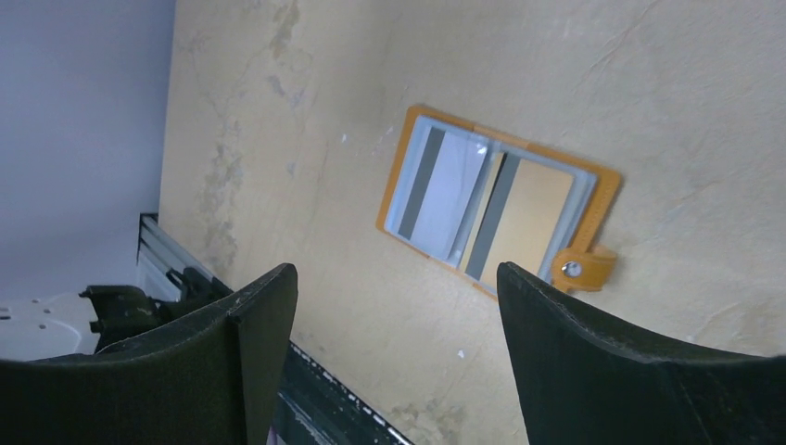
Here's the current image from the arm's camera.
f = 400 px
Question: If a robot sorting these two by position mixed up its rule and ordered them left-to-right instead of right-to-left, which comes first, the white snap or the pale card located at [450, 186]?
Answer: The pale card.

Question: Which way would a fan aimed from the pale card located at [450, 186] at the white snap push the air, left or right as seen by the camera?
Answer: Right.

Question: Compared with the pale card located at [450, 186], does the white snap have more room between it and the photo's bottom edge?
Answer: No.

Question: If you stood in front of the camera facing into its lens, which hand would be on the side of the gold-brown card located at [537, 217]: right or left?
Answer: Left.

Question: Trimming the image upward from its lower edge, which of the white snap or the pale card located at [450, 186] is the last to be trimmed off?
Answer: The pale card.

